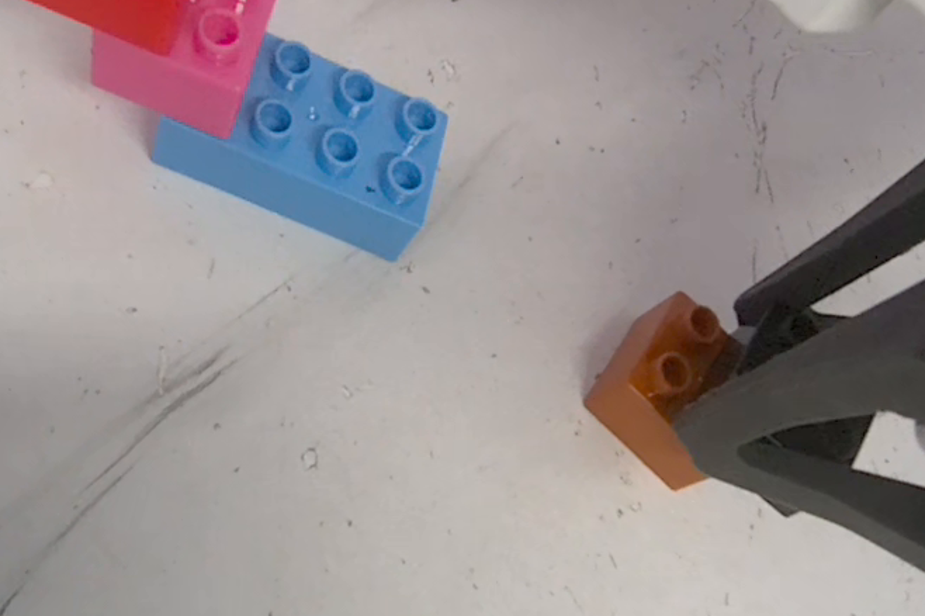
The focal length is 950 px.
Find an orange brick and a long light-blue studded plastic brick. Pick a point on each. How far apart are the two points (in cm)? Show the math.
Orange brick: at (681, 353), depth ≈ 22.7 cm
Long light-blue studded plastic brick: at (333, 148), depth ≈ 21.6 cm
Difference in the image plane ≈ 9.4 cm
Depth difference = 22.7 - 21.6 = 1.1 cm
Total distance = √(difference in the image plane² + depth difference²) = √(9.4² + 1.1²) = 9.5 cm
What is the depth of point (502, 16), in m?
0.27
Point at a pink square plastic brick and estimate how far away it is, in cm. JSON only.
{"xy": [193, 78], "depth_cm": 19.2}
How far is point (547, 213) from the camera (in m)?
0.26
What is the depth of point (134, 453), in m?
0.20
